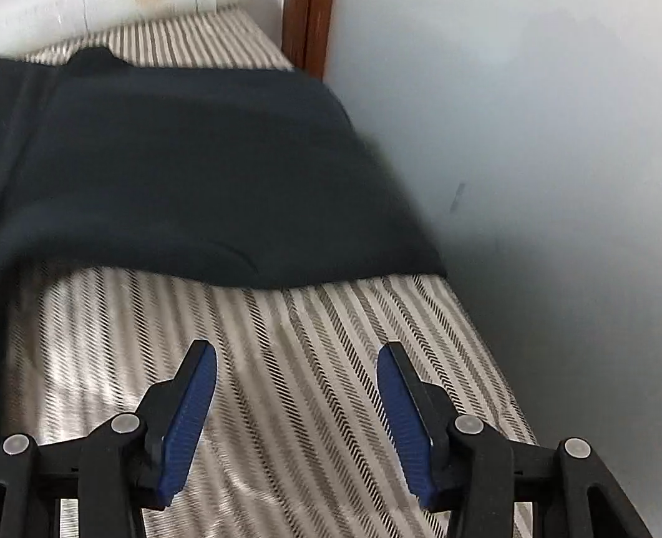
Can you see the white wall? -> Yes
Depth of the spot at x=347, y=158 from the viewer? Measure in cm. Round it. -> Maybe 20 centimetres.
